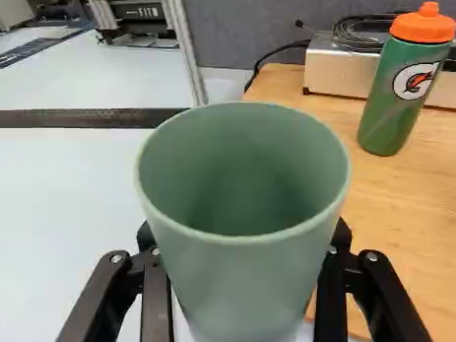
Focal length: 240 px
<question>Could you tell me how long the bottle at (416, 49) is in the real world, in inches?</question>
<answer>8</answer>
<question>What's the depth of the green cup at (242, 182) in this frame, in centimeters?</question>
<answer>13</answer>
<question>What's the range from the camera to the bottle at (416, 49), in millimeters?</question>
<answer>274</answer>
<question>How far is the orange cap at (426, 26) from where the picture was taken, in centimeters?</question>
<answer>26</answer>
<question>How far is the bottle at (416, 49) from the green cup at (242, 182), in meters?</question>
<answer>0.28</answer>
